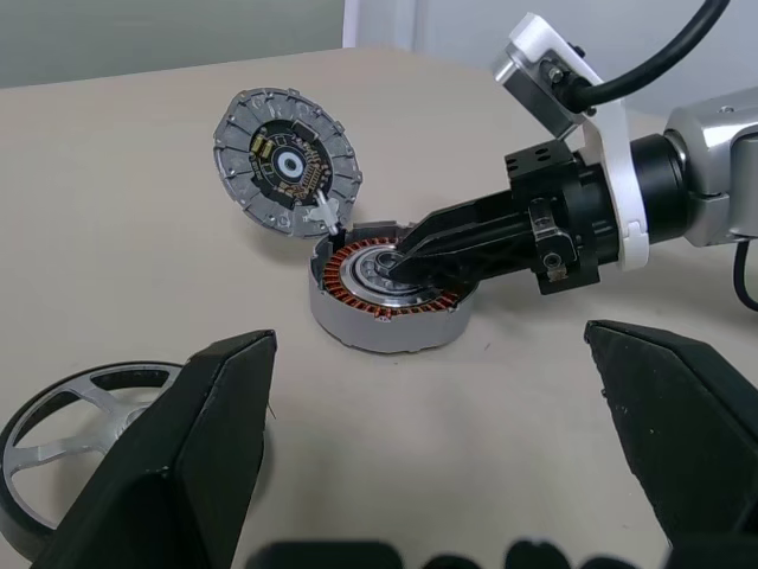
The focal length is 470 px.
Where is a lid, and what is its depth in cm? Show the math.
Position in the image: (280, 151)
Endpoints: (220, 125), (355, 199)
Span in the image = √((355 − 220)² + (199 − 125)²) = 154 px
True span ≈ 8.0 cm
Distance from the camera = focal length × true span ÷ span in the image = 470 × 8.0 ÷ 154 = 24.4 cm
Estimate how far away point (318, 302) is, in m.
0.226
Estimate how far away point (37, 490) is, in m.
0.150
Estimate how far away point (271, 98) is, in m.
0.248
